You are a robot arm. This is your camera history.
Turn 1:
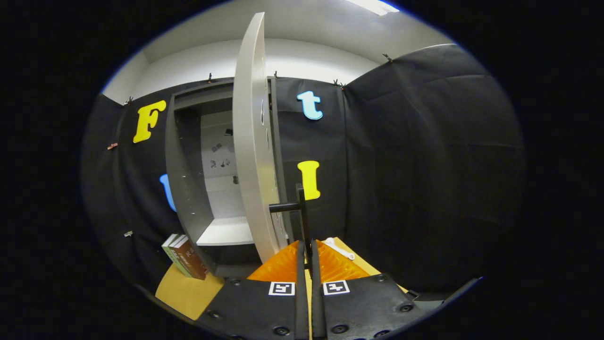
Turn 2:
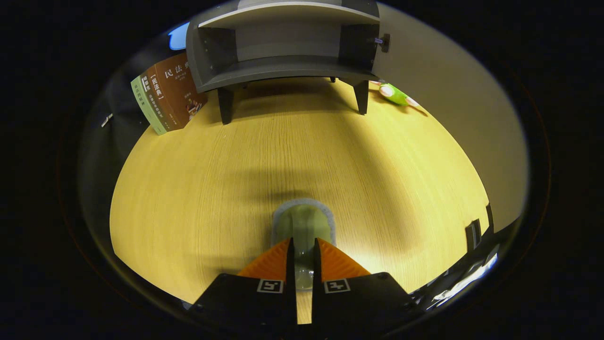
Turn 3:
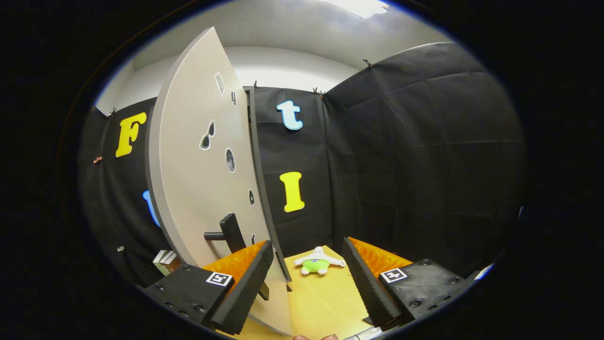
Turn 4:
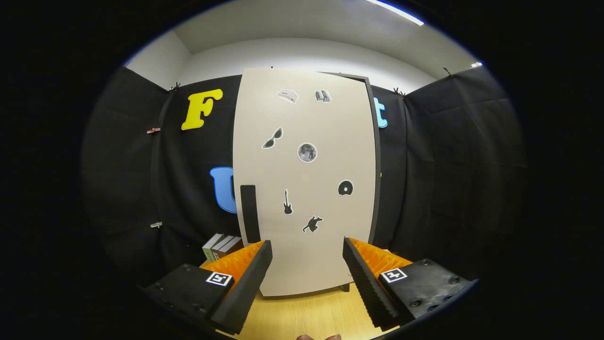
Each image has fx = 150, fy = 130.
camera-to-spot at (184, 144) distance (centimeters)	70.8
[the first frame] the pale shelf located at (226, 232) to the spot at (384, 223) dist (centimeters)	99.4
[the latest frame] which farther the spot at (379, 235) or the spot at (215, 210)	spot at (379, 235)
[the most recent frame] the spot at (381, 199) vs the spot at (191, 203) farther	spot at (381, 199)
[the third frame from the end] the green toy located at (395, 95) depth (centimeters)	35.3
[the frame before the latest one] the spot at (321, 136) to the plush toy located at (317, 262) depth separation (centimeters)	64.8
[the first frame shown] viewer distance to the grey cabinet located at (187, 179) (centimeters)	46.8
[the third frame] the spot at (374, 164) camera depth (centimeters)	90.7
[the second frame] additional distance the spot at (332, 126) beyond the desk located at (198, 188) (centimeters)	7.7
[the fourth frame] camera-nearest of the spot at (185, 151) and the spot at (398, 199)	spot at (185, 151)
